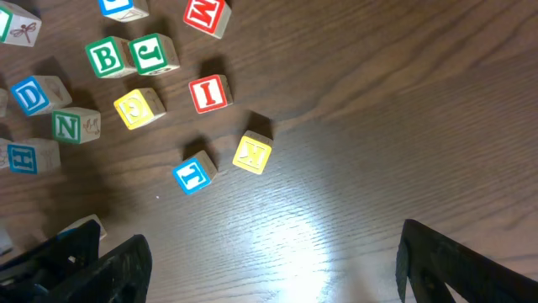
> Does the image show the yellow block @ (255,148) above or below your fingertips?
above
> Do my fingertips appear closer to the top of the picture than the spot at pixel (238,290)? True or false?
true
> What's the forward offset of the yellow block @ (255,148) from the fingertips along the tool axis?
about 16.6 centimeters
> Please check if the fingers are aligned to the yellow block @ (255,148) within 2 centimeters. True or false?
false
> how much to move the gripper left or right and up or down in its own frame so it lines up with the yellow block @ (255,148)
1.2 centimeters to the left and 3.6 centimeters down
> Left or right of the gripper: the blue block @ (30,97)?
left
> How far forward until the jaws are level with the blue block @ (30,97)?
about 18.7 centimeters
